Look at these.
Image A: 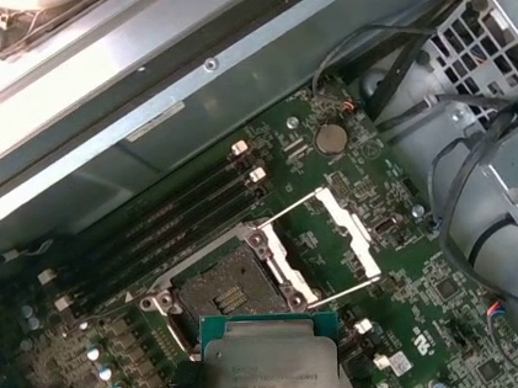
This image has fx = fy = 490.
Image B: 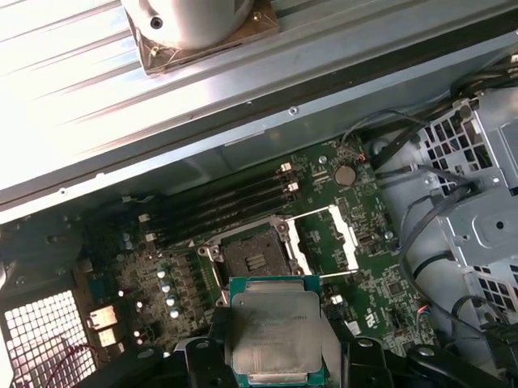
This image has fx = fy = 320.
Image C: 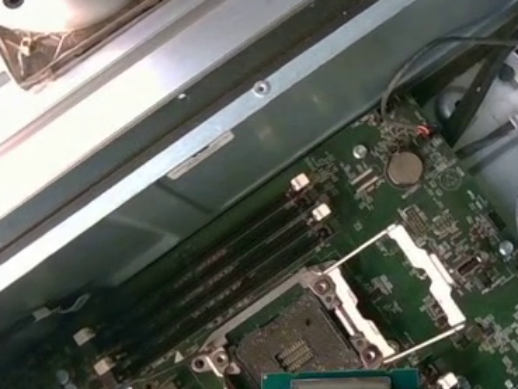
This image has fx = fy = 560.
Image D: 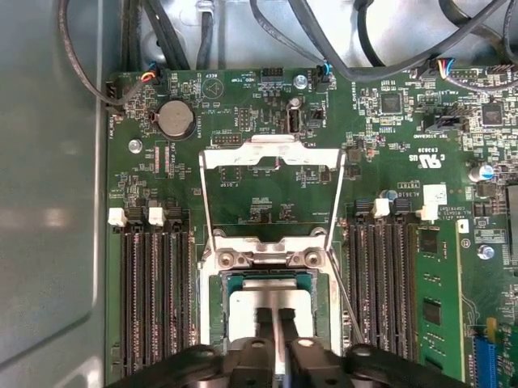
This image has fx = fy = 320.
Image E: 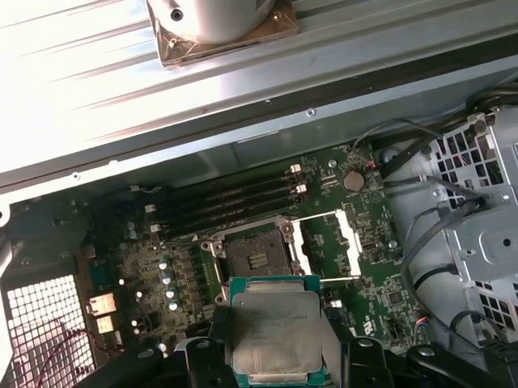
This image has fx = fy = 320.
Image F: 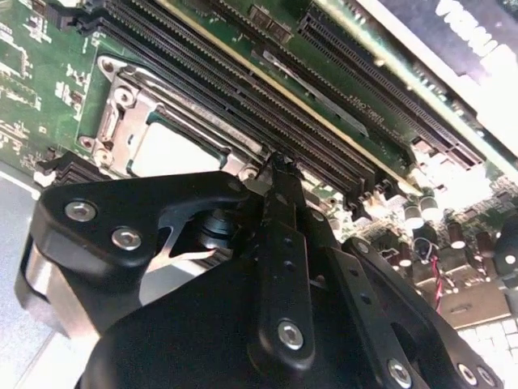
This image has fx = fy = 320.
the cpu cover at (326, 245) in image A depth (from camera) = 32.2 centimeters.
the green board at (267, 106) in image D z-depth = 18.3 centimeters.
